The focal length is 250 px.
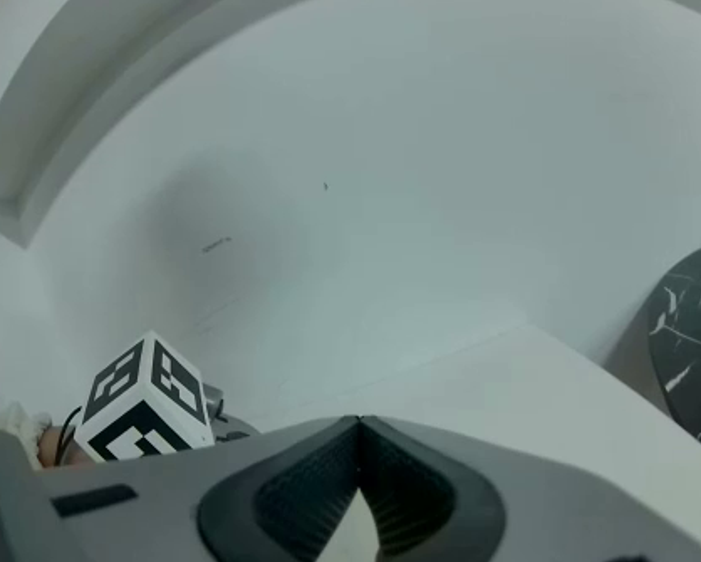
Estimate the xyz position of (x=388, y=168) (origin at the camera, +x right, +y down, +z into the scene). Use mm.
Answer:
(47, -142, 306)

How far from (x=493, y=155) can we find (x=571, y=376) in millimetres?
286

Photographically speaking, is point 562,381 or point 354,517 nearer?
point 354,517

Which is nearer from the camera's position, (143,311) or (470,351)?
(470,351)

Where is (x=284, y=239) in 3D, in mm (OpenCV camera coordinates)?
(-88, -56, 331)

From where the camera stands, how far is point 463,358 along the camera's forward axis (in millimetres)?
332

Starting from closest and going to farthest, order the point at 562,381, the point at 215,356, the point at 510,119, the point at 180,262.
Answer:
the point at 562,381
the point at 510,119
the point at 180,262
the point at 215,356

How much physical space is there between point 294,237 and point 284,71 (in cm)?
23.0

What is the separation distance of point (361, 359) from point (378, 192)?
23.4cm

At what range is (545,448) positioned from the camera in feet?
0.504

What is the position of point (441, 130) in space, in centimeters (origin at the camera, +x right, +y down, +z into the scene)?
(11.6, -19.5, 29.1)

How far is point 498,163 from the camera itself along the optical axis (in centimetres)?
29.3

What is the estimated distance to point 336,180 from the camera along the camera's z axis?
0.313 meters

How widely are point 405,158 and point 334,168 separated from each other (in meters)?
0.090

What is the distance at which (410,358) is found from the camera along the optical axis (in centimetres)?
35.5

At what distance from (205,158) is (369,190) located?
0.772ft

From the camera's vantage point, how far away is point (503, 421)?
0.204 metres

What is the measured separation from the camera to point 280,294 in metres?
0.346

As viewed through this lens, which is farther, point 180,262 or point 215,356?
point 215,356

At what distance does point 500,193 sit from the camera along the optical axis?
0.301 meters

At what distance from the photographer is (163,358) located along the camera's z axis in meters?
0.146

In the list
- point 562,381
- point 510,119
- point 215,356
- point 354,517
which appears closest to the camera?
point 354,517

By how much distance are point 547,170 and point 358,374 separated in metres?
0.407
